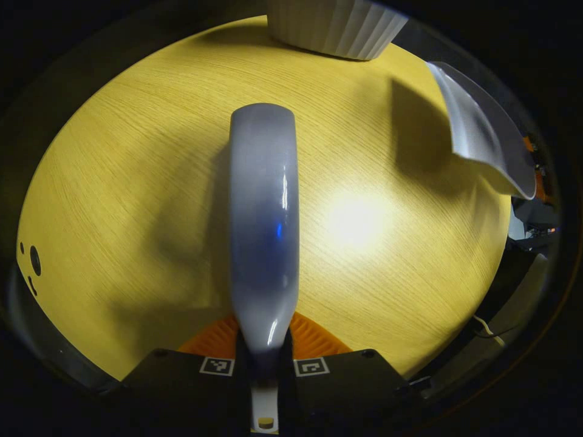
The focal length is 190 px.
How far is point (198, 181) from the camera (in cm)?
11.5
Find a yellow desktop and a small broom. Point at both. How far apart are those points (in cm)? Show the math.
Yellow desktop: pixel (133, 181), depth: about 11.5 cm
Small broom: pixel (264, 213), depth: about 8.5 cm
Offset across the image: about 10.0 cm
Depth offset = 11.5 - 8.5 = 3.0 cm
Total distance = sqrt(offset across the image^2 + depth offset^2) = sqrt(10.0^2 + 3.0^2) = 10.4 cm
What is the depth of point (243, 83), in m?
0.123
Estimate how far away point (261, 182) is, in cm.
8.5
